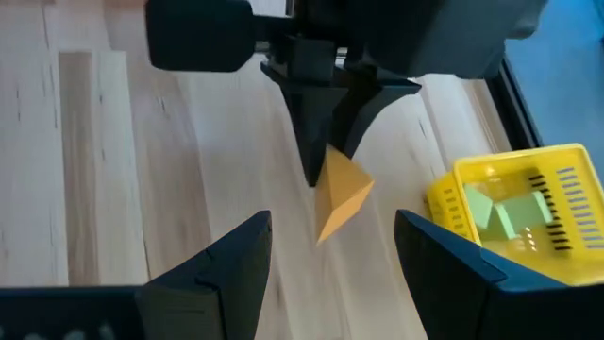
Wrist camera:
(1) Would a sideways shift to the camera's left take the gripper toward or away from the light green block at (478, 202)?
Solution: Away from
(2) With x set to the orange block at (344, 183)'s center column, would img[:, x:] contain the light green block at (478, 202)'s center?
Solution: Yes
